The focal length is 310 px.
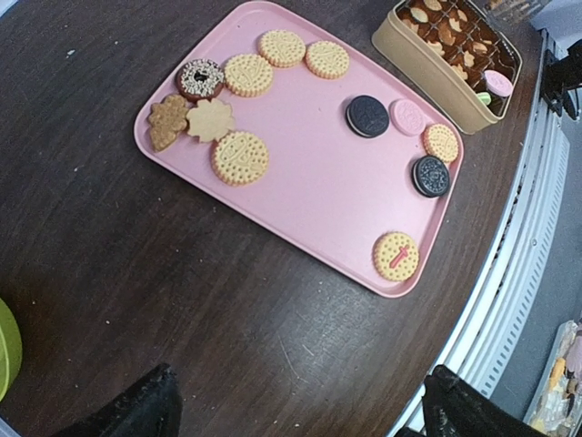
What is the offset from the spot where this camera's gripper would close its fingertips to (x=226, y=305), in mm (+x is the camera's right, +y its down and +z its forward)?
(-63, 13, 158)

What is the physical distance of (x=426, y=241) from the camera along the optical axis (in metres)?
0.303

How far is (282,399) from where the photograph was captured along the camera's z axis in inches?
9.98

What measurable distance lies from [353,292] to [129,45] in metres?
0.343

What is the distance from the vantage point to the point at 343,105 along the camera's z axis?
0.975ft

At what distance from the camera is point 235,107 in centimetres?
26.7

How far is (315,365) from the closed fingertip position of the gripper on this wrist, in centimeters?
18.8

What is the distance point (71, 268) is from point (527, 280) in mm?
544

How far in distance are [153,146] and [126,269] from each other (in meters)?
0.109

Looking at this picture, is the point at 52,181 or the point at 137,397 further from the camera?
the point at 52,181

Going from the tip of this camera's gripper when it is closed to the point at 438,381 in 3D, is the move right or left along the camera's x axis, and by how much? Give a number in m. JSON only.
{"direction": "right", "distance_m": 0.044}

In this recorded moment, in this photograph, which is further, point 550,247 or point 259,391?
point 550,247

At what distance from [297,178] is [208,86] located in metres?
0.118

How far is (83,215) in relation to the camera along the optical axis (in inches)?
8.89

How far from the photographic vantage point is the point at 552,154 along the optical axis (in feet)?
1.318

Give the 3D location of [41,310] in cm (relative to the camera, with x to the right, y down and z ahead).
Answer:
(-23.6, 7.5, 20.5)

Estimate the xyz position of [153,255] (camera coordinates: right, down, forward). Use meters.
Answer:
(-0.124, 0.023, 0.240)

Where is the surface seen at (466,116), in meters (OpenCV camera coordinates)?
(0.204, -0.137, 0.319)

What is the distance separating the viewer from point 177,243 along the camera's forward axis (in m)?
0.246

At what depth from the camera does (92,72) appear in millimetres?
236

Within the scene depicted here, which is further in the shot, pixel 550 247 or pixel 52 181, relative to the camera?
pixel 550 247

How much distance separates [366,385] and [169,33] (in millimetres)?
419

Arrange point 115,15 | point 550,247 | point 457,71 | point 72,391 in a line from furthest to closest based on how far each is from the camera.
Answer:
point 550,247
point 457,71
point 115,15
point 72,391

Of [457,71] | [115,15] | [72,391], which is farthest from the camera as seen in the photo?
[457,71]

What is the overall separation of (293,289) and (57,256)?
219 mm

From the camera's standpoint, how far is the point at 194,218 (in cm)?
25.2

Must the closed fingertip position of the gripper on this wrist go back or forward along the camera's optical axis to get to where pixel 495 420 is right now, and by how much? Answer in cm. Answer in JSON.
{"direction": "back", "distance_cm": 3.8}
